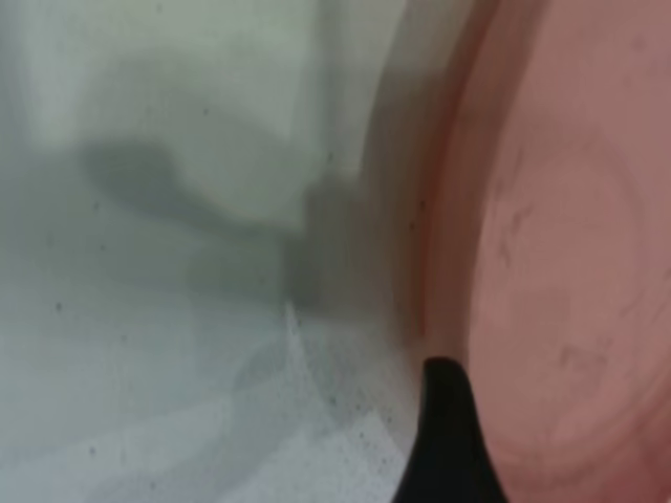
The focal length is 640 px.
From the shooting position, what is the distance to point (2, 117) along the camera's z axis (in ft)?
0.369

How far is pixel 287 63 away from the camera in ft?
0.442

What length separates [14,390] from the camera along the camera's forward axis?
12.6 cm
